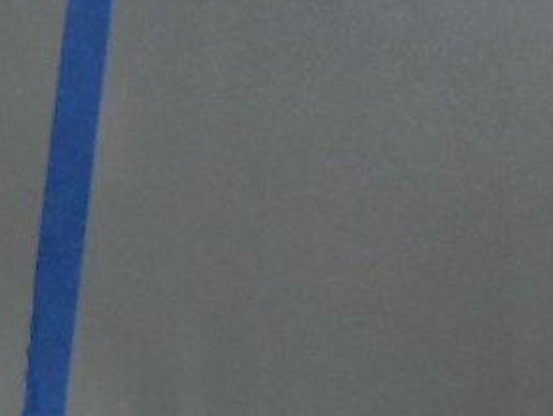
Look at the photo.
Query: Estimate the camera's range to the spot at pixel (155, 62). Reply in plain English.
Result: Estimated at 19.2 cm.
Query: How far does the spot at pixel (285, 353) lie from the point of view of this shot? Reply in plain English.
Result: The camera is 18.8 cm from the spot at pixel (285, 353).
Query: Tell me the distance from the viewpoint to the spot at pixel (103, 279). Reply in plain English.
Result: 19.1 cm.
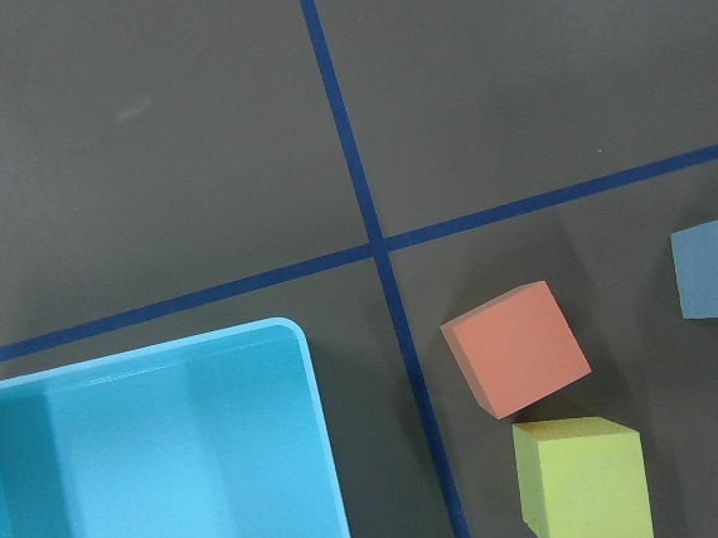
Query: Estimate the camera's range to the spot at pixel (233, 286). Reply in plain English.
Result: Estimated at 40.6 cm.
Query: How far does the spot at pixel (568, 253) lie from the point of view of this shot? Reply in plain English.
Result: The camera is 40.7 cm from the spot at pixel (568, 253).
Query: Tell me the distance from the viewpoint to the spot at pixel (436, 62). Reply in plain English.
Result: 41.8 cm.
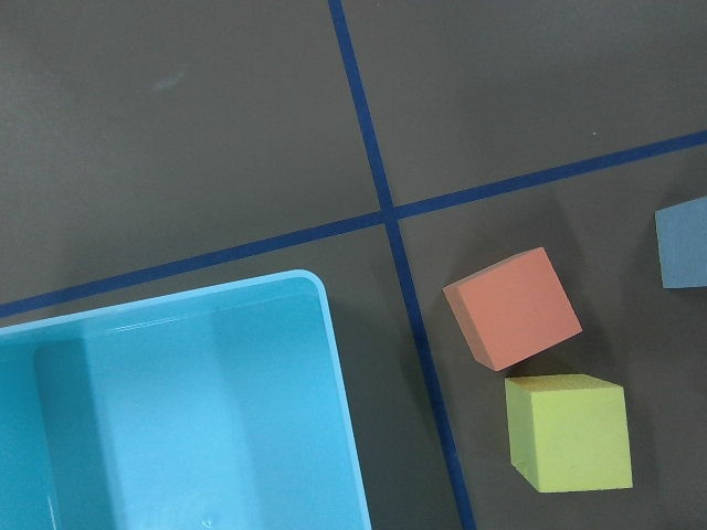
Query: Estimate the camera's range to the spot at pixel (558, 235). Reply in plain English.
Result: Estimated at 39.1 cm.
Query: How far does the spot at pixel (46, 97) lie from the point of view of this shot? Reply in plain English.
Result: The camera is 39.8 cm from the spot at pixel (46, 97).
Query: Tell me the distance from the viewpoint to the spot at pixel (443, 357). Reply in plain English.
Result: 38.7 cm.
